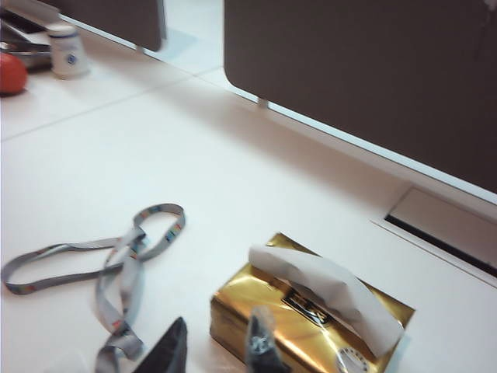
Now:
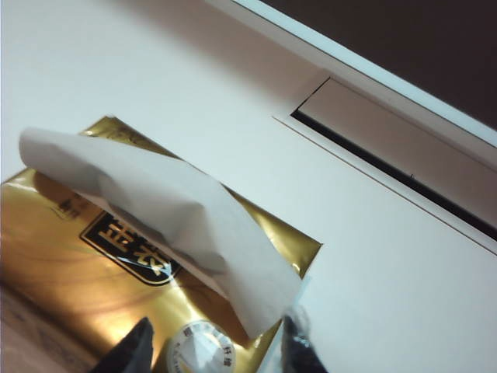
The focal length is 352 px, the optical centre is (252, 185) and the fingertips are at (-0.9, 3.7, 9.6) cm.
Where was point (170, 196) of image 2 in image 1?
[328, 279]
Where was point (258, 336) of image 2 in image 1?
[380, 357]
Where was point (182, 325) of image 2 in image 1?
[339, 349]
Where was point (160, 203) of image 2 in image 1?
[323, 282]
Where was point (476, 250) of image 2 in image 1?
out of view
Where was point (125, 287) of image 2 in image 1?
[306, 326]
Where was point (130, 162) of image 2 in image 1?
[306, 261]
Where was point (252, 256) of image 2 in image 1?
[374, 311]
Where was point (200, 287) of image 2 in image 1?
[344, 330]
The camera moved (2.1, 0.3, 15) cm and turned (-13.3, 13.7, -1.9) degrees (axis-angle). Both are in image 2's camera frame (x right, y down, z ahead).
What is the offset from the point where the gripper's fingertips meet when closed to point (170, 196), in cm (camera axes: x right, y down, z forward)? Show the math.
Match in image 1: (328, 279)
Lens distortion: small
Without the rotation = (328, 279) rotated by (13.3, -13.7, 1.9) degrees = (240, 195)
Parallax in x = 240 − 170 = 70 px
Pixels from centre = 240 − 252 = -12 px
Depth = (focal length × move right − pixels from centre × move ahead) / parallax = (352 × 2.1 − (-12) × 15) / 70 = (739.2 − (-180)) / 70 = 919.2 / 70 = 13.1 cm
Right of the camera = (x − centre x) × depth / focal length = (170 − 252) × 13.1 / 352 = -3.1 cm
Down from the camera = (y − centre y) × depth / focal length = (196 − 185) × 13.1 / 352 = 0.4 cm
From the fingertips = (right, down, depth) − fingertips = (-3.1, 0.4, 13.1) − (-0.9, 3.7, 9.6) = (-2.2, -3.3, 3.5) cm
Between the fingers? no
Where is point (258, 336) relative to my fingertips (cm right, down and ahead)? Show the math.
Match in image 1: (380, 357)
Lens distortion: small
Without the rotation = (380, 357) rotated by (13.3, -13.7, 1.9) degrees = (281, 261)
Parallax in y = 261 − 336 = -75 px
Pixels from centre = 261 − 185 = 76 px
Depth = (focal length × move down − pixels from centre × move ahead) / parallax = (352 × 0.3 − 76 × 15) / (-75) = (105.6 − 1140) / (-75) = -1034.4 / (-75) = 13.8 cm
Right of the camera = (x − centre x) × depth / focal length = (258 − 252) × 13.8 / 352 = 0.2 cm
Down from the camera = (y − centre y) × depth / focal length = (336 − 185) × 13.8 / 352 = 5.9 cm
From the fingertips = (right, down, depth) − fingertips = (0.2, 5.9, 13.8) − (-0.9, 3.7, 9.6) = (1.1, 2.2, 4.2) cm
Between the fingers? no
